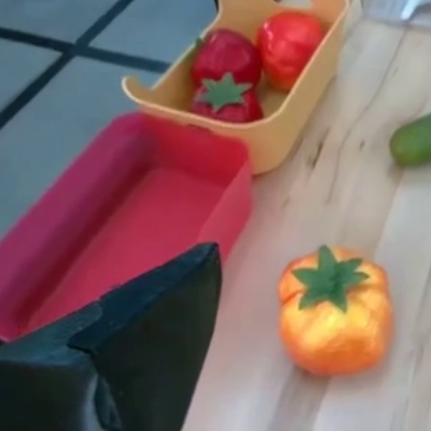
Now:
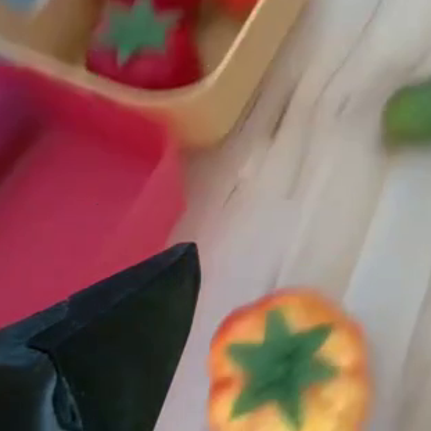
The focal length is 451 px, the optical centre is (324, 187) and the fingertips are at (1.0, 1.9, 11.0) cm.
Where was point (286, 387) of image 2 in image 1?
[334, 292]
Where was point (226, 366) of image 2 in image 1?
[293, 285]
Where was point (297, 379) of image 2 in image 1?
[341, 287]
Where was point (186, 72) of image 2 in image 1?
[255, 119]
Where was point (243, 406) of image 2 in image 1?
[306, 303]
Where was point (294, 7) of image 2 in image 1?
[325, 80]
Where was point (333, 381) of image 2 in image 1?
[365, 291]
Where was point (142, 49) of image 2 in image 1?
[227, 104]
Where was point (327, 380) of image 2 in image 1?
[361, 289]
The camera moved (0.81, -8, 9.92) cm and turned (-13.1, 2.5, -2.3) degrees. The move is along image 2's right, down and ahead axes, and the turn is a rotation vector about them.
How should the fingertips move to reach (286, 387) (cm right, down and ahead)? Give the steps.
Same point in image 1: (334, 292)
Lens distortion: small
With the camera's turn undone = (334, 292) rotated by (13.1, -2.5, 2.3) degrees = (312, 187)
Parallax in y = 187 - 387 = -200 px
Pixels from centre = 187 - 187 = 0 px
Depth = (focal length * move down - pixels from centre * move ahead) / parallax = (451 * (-8) - 0 * 9.92) / (-200) = (-3608 - 0) / (-200) = -3608 / (-200) = 18.0 cm
Right of the camera = (x - centre x) * depth / focal length = (286 - 324) * 18.0 / 451 = -1.5 cm
Down from the camera = (y - centre y) * depth / focal length = (387 - 187) * 18.0 / 451 = 8.0 cm
From the fingertips = (right, down, depth) - fingertips = (-1.5, 8.0, 18.0) - (1.0, 1.9, 11.0) = (-2.5, 6.1, 7.0) cm
If I closed now, would that point be between the fingertips? no
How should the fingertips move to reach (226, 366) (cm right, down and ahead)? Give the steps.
Same point in image 1: (293, 285)
Lens distortion: small
With the camera's turn undone = (293, 285) rotated by (13.1, -2.5, 2.3) degrees = (272, 179)
Parallax in y = 179 - 366 = -187 px
Pixels from centre = 179 - 187 = -8 px
Depth = (focal length * move down - pixels from centre * move ahead) / parallax = (451 * (-8) - (-8) * 9.92) / (-187) = (-3608 - (-79.36)) / (-187) = -3528.64 / (-187) = 18.9 cm
Right of the camera = (x - centre x) * depth / focal length = (226 - 324) * 18.9 / 451 = -4.1 cm
Down from the camera = (y - centre y) * depth / focal length = (366 - 187) * 18.9 / 451 = 7.5 cm
From the fingertips = (right, down, depth) - fingertips = (-4.1, 7.5, 18.9) - (1.0, 1.9, 11.0) = (-5.1, 5.6, 7.9) cm
If I closed now, would that point be between the fingertips? no
